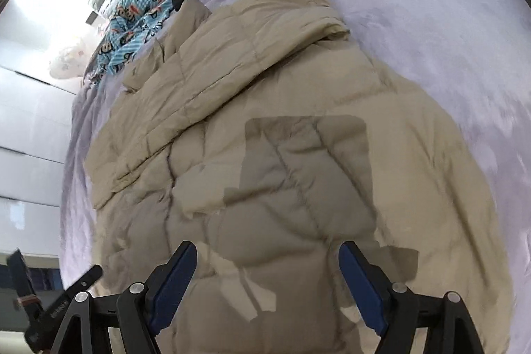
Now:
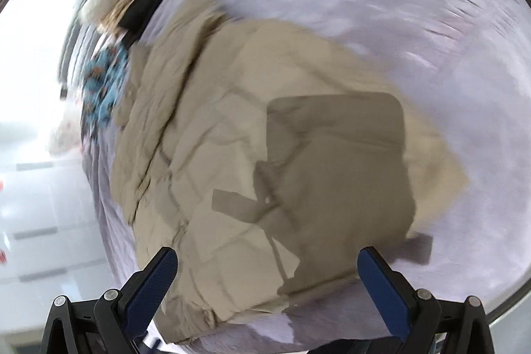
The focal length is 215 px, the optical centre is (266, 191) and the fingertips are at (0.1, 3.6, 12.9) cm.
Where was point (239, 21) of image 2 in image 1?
[367, 55]
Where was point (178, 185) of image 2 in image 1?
[181, 227]
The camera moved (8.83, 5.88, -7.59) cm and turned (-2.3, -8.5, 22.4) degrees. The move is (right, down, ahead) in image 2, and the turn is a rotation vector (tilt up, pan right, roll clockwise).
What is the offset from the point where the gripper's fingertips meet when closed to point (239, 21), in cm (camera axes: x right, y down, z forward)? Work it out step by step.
Same point in image 1: (367, 55)
Lens distortion: too large to triangulate
Depth ~ 19.3 cm
Right of the camera ~ -3.2 cm
Down from the camera ~ -20.0 cm
Offset = (right, down, depth) - fingertips = (-3.2, -20.0, 19.3) - (0.1, 3.6, 12.9) = (-3.3, -23.6, 6.4) cm
Would closing now pinch that exact spot? no
